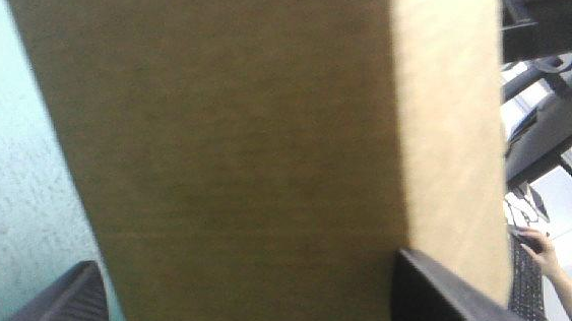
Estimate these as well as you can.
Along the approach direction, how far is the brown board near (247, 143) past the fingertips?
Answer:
The brown board near (247, 143): 1 cm.
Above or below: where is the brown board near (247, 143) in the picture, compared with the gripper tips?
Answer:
The brown board near (247, 143) appears above the gripper tips in the picture.
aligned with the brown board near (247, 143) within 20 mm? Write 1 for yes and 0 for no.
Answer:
0
